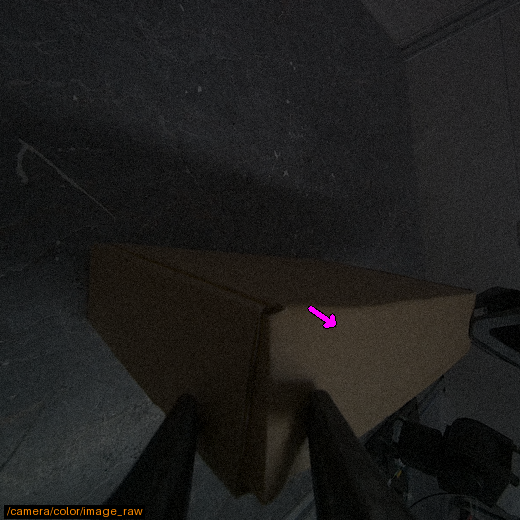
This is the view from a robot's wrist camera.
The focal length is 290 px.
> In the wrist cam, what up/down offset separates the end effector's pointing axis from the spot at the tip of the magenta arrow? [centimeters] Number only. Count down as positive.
-2.6
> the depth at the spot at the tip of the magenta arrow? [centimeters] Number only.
9.3
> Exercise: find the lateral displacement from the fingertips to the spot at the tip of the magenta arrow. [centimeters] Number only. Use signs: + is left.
-2.6
